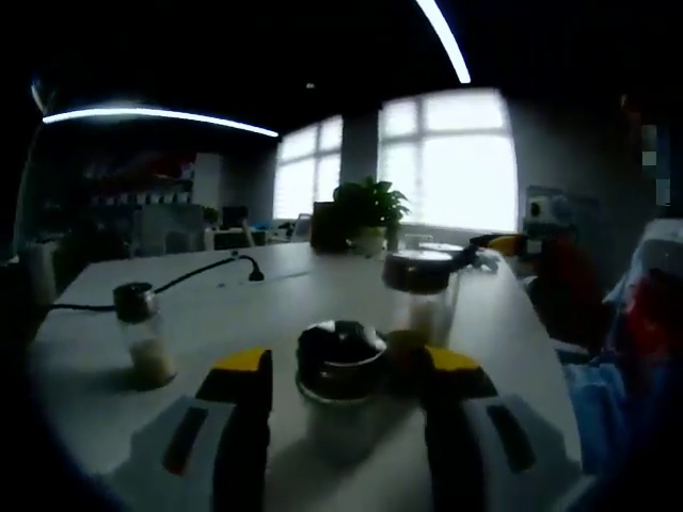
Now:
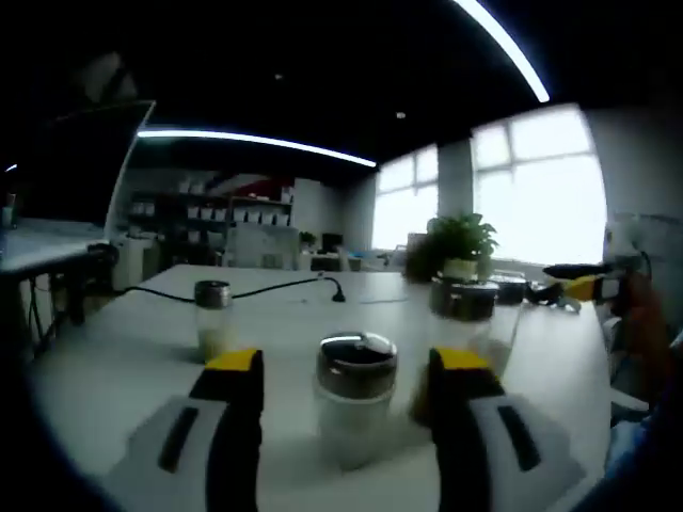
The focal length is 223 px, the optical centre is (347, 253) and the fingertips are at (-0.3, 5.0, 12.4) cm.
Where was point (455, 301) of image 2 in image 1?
[410, 273]
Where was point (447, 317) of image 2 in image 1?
[402, 289]
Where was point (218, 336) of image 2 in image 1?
[153, 348]
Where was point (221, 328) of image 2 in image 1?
[155, 340]
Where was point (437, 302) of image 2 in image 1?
[391, 275]
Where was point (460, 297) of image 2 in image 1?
[415, 269]
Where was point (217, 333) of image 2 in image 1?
[151, 344]
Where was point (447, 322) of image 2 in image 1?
[399, 294]
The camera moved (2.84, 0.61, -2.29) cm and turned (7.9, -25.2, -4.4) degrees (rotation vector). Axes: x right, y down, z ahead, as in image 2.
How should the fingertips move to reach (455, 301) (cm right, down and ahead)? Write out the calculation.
Match in image 1: (410, 273)
Lens distortion: too large to triangulate
Depth by eye ≈ 13.7 cm
Right of the camera ≈ 7.4 cm
Down from the camera ≈ 3.3 cm
From the fingertips = (right, down, depth) - fingertips = (7.4, 3.3, 13.7) - (-0.3, 5.0, 12.4) = (7.7, -1.7, 1.3) cm
Between the fingers? no
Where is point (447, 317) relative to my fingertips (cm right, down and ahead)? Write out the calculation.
Match in image 1: (402, 289)
Lens distortion: too large to triangulate
Depth by eye ≈ 13.8 cm
Right of the camera ≈ 6.9 cm
Down from the camera ≈ 4.4 cm
From the fingertips = (right, down, depth) - fingertips = (6.9, 4.4, 13.8) - (-0.3, 5.0, 12.4) = (7.2, -0.6, 1.4) cm
Between the fingers? no
